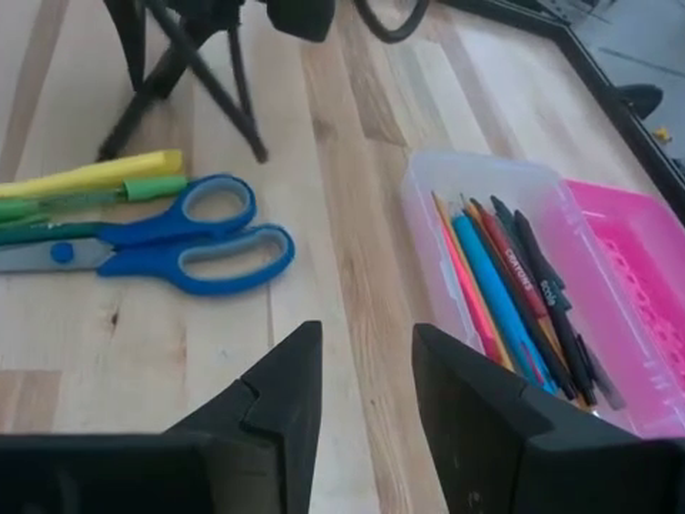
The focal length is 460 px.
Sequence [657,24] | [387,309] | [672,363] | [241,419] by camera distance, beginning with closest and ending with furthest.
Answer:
[241,419] → [387,309] → [672,363] → [657,24]

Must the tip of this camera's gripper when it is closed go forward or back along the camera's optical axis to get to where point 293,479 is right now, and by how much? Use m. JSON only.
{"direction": "back", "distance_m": 0.044}

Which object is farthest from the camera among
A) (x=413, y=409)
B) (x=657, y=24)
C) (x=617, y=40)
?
(x=657, y=24)

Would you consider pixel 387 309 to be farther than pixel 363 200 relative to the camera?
No

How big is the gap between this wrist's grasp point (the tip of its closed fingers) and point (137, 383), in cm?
14.0

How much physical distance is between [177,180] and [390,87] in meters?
0.238

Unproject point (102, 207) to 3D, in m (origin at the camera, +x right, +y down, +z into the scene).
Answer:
(-0.128, -0.026, 0.242)

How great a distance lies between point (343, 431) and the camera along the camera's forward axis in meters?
0.226

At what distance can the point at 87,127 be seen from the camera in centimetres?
27.0

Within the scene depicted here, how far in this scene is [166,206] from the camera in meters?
0.259

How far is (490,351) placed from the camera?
0.278 meters

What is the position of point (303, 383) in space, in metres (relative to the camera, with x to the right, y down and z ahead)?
(-0.006, 0.020, 0.073)

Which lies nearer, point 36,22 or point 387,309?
point 387,309

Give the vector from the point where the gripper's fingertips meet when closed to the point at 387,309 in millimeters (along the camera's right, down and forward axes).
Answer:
(20, 12, 169)

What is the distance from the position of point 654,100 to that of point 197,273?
607 millimetres

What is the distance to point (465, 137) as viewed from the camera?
0.424 metres

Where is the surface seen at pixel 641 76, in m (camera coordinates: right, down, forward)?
(2.108, -1.275, 3.334)

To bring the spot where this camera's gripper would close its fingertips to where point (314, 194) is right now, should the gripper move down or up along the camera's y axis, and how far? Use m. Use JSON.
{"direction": "up", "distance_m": 0.060}

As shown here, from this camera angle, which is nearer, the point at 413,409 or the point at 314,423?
the point at 314,423

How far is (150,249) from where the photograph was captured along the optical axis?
0.232m

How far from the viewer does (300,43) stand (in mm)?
411

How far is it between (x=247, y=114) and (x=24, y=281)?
0.180 metres

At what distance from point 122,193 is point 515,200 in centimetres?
28.2

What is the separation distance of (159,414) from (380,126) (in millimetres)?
278

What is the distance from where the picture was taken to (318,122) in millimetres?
356

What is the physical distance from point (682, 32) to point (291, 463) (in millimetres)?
5394

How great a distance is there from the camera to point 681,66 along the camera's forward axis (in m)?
3.686
